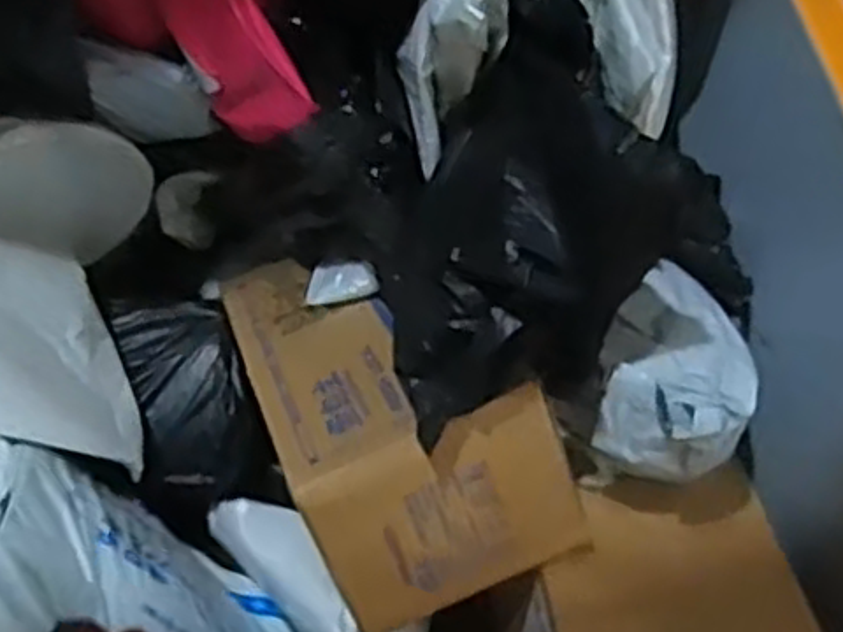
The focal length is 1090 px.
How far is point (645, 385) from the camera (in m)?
0.634
